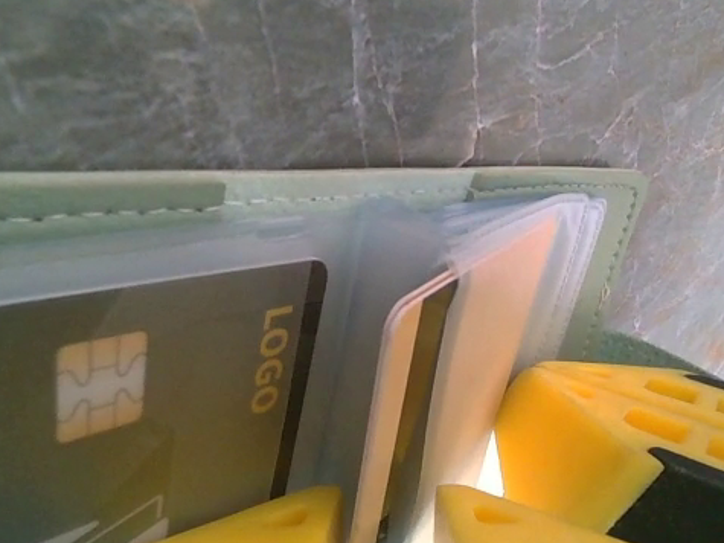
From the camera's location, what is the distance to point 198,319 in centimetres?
6.9

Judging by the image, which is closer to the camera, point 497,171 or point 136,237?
point 136,237

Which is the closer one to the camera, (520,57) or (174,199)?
(174,199)

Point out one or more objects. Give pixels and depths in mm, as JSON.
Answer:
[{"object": "dark chip card", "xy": [191, 365], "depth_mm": 70}]

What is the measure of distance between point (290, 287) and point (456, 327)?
0.025m

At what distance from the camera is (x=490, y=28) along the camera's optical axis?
8.5 centimetres

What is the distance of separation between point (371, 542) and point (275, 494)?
0.056 feet

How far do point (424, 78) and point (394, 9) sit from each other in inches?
0.43

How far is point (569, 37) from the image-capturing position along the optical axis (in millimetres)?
98

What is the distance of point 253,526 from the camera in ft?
0.244

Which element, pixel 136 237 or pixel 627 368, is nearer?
pixel 136 237

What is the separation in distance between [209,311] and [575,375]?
0.078 m

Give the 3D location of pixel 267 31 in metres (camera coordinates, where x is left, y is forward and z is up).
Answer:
(0.010, 0.064, 0.025)

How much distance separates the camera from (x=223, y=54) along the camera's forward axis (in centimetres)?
6.2

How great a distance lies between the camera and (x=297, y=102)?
0.230 feet

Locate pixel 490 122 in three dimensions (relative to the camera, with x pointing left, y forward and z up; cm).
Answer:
(-2.0, 9.4, 2.3)

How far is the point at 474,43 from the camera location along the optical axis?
85 millimetres

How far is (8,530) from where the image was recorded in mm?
61
